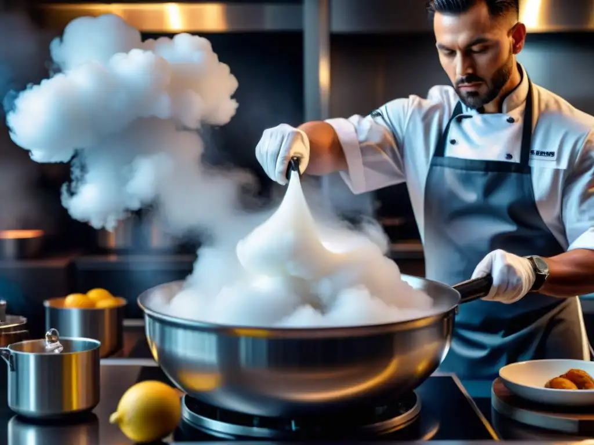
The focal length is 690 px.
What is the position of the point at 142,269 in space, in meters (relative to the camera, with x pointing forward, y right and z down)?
(3.13, -0.70, 0.21)

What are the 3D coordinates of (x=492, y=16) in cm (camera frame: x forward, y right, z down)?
(177, 50, -53)

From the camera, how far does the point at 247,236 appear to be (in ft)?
4.44

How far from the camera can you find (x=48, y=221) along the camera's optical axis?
3473mm

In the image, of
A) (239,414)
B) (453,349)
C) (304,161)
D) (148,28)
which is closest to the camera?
(239,414)

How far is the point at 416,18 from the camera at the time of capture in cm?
307

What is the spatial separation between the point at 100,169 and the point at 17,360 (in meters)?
0.62

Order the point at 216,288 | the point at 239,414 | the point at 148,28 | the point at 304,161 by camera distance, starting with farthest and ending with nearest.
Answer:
the point at 148,28 → the point at 304,161 → the point at 216,288 → the point at 239,414

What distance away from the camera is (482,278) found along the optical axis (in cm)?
136

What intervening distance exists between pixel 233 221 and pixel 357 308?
2.46 ft

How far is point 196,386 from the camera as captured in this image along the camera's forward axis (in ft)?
3.61

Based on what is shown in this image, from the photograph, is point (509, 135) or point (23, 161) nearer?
point (509, 135)

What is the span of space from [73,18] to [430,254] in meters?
2.22

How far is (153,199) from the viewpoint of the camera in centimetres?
188

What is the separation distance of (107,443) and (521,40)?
1524 millimetres

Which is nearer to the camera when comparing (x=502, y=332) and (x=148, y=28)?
(x=502, y=332)

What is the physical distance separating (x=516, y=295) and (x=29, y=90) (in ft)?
3.69

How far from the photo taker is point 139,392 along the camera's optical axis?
110 centimetres

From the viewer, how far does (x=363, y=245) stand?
1343 mm

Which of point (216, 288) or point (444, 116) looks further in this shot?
point (444, 116)

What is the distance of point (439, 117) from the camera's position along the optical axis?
6.80 feet

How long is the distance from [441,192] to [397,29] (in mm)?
1321

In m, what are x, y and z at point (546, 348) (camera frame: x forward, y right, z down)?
(1.96, 0.71, 0.36)
